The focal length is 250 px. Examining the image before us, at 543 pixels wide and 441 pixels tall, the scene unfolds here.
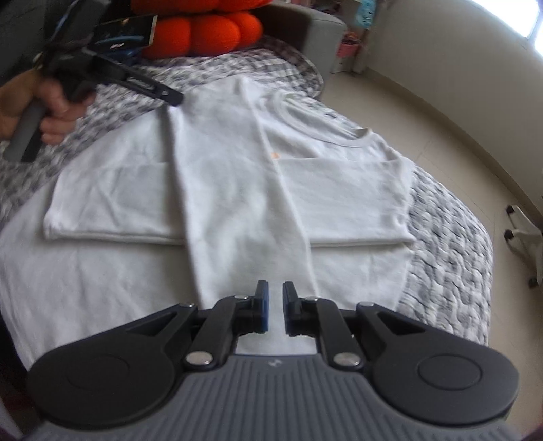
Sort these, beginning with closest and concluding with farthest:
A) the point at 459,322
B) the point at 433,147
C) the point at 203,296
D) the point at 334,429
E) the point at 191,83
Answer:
the point at 334,429 < the point at 203,296 < the point at 459,322 < the point at 191,83 < the point at 433,147

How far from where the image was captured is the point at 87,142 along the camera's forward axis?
246mm

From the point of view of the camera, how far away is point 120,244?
186 mm

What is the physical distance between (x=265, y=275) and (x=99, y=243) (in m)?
0.147

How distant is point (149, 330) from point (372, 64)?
2253mm

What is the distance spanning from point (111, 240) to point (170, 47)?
0.457 meters

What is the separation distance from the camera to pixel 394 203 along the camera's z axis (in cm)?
25.9

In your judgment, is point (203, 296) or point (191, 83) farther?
point (191, 83)

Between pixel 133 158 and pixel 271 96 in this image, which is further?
pixel 271 96

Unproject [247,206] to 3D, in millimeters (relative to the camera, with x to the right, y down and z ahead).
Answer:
(-22, -17, 225)

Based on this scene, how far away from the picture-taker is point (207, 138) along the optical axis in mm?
273

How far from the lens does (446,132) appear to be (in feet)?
4.889

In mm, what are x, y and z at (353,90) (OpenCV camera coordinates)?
(560, -934, 1507)

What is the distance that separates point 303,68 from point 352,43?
4.604ft

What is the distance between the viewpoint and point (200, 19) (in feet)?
1.357

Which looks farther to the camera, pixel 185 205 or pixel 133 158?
pixel 133 158

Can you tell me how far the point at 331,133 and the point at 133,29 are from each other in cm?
45.6

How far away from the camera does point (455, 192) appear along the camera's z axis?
1071 mm

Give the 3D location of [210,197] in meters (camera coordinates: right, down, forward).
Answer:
(-0.056, -0.026, 0.225)

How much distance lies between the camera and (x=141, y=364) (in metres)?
0.049

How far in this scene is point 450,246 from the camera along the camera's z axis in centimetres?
25.7

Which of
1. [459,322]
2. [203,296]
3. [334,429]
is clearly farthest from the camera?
[459,322]

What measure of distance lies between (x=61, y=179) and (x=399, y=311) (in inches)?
14.08
